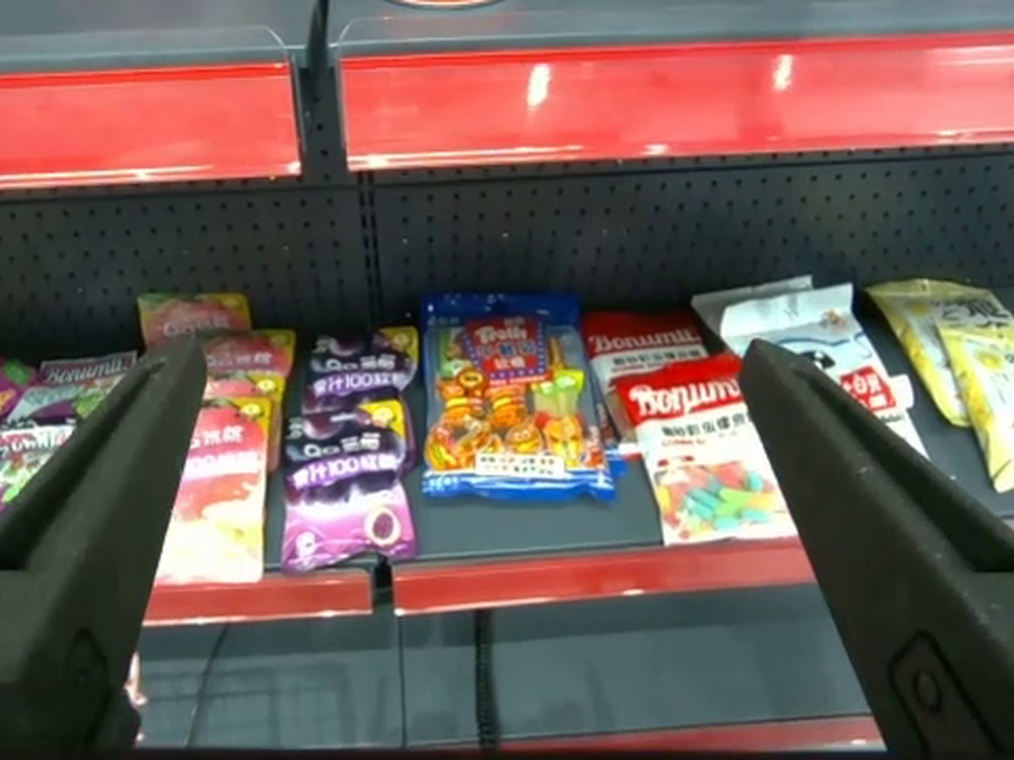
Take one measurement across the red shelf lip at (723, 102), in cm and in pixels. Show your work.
True size ≈ 3.8 cm
Opposite edges: (721, 44), (725, 153)
Apparent size = √((725 − 721)² + (153 − 44)²) = 109 px
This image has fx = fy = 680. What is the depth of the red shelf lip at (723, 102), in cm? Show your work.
Distance = focal length × true size ÷ apparent size = 680 × 3.8 ÷ 109 = 23.7 cm
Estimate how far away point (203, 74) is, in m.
0.24
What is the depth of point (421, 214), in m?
0.64
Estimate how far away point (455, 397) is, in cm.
62.2
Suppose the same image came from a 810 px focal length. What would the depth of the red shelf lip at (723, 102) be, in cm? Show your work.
Distance = focal length × true size ÷ apparent size = 810 × 3.8 ÷ 109 = 28.2 cm
